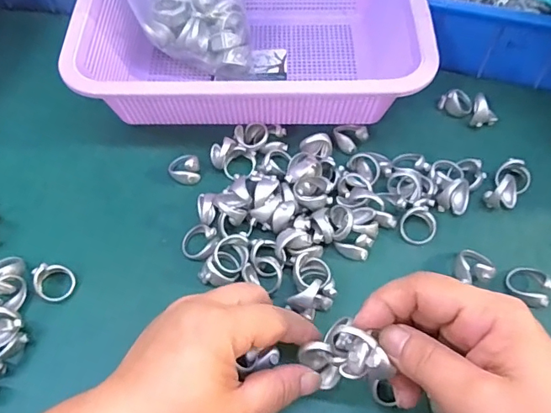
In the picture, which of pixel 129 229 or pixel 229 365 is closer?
pixel 229 365

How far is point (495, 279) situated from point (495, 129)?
0.13 meters

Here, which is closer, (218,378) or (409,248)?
(218,378)

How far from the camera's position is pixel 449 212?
1.141 feet

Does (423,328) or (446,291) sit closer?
(446,291)

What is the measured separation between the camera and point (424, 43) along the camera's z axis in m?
0.34

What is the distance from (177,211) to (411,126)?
204 millimetres

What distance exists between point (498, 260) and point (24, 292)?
1.060 ft

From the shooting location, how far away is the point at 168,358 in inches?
8.80

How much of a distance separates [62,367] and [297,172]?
0.650 feet

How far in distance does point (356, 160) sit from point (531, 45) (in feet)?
0.56

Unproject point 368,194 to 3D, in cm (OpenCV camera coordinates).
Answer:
(6.5, -0.8, 33.3)

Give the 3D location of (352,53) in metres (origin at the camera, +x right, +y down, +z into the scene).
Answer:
(0.070, -0.140, 0.430)

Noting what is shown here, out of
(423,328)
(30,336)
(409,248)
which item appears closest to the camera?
(423,328)

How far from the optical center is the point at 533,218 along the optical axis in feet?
1.14

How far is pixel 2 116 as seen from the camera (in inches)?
15.56

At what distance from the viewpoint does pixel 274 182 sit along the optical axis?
32.9 cm

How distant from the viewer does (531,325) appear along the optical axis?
8.05 inches

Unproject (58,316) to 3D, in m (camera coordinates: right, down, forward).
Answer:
(-0.144, 0.073, 0.309)

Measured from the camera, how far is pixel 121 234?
34.0cm

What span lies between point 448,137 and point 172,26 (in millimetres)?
249

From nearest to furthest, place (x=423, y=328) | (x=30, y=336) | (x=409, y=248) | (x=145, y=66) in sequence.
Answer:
1. (x=423, y=328)
2. (x=30, y=336)
3. (x=409, y=248)
4. (x=145, y=66)

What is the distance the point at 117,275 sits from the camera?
0.32m
